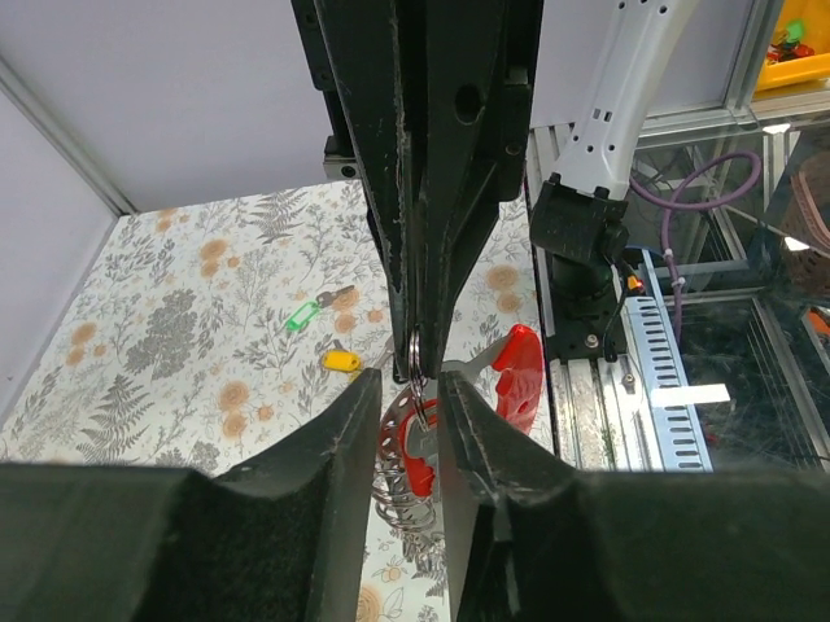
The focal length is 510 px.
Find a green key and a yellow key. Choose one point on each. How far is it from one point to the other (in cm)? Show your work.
Green key: at (309, 310), depth ≈ 65.9 cm
Yellow key: at (335, 362), depth ≈ 59.3 cm
Gap across the image ≈ 7.6 cm
Depth gap = 65.9 - 59.3 = 6.6 cm
Total distance = sqrt(gap across the image^2 + depth gap^2) = sqrt(7.6^2 + 6.6^2) = 10.1 cm
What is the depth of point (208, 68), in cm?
72.2
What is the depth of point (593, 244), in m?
0.46
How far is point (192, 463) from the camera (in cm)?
56.4
